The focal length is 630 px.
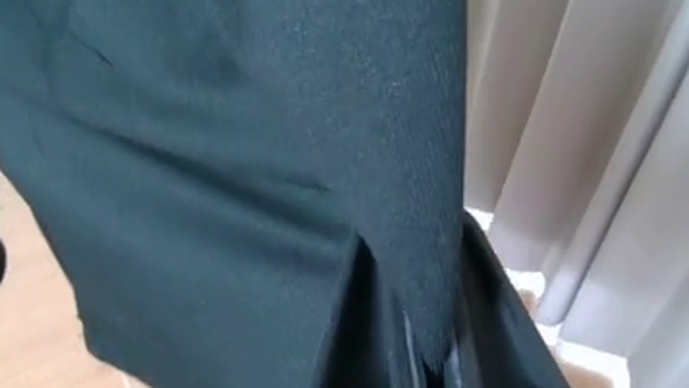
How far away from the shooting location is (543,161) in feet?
4.043

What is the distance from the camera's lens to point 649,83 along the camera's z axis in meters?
0.914

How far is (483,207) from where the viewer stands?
1.481 meters

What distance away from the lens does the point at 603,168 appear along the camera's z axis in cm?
110.4

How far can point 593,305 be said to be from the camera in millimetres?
1235

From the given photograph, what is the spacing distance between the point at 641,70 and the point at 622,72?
3.4cm

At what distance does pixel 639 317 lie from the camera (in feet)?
3.849

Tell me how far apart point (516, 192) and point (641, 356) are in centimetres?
41.8

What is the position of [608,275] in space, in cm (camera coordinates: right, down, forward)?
(50.8, 15.6, 116.3)

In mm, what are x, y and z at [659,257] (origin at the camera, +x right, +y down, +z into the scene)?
(553, 112, 1063)

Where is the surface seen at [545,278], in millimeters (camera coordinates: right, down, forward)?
(447, 190, 1356)

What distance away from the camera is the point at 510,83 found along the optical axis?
1240mm

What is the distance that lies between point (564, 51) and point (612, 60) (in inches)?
3.71

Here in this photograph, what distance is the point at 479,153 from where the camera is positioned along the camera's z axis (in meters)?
1.403

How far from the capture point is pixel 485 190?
1.467m

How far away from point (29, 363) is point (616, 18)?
48.94 inches

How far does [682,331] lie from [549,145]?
0.416 metres

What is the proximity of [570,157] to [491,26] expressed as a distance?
29.2cm
